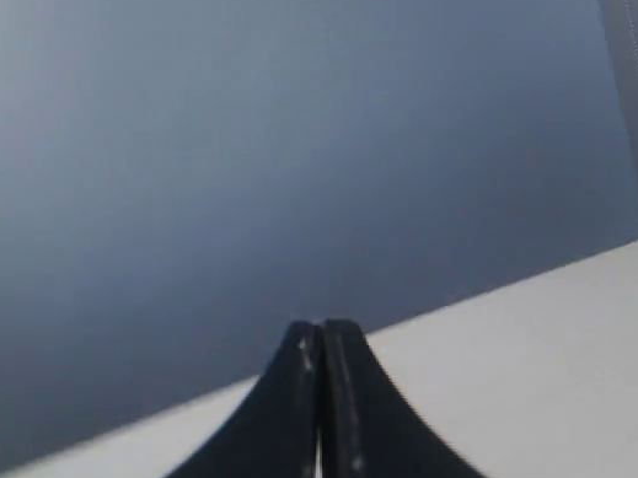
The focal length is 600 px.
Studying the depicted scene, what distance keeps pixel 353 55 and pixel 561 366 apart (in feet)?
1.564

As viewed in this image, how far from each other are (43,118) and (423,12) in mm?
522

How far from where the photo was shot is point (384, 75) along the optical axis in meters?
0.811

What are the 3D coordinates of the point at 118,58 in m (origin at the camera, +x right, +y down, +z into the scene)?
(-0.262, -0.236, 0.786)

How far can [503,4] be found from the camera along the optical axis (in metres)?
0.793

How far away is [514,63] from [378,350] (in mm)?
433

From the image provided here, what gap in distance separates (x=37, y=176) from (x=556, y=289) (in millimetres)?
670

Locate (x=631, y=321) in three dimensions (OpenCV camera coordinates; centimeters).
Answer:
(27.9, 7.3, 54.7)

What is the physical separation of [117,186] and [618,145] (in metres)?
0.700

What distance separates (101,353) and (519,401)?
616 mm

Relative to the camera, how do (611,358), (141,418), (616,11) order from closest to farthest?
(611,358) → (616,11) → (141,418)

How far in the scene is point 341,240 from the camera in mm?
866

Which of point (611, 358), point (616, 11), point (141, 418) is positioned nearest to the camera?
point (611, 358)

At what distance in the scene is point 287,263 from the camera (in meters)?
0.872

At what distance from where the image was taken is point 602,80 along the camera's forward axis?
82.3 cm

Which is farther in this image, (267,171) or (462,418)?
(267,171)

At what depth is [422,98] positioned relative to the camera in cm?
82.1

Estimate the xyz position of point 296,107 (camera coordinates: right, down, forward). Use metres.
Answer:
(-0.030, -0.179, 0.816)

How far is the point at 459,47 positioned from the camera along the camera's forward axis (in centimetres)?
80.6

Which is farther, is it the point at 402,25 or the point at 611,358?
the point at 402,25

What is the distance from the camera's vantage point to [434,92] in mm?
819

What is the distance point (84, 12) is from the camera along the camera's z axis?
76.8cm

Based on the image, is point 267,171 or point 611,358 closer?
point 611,358
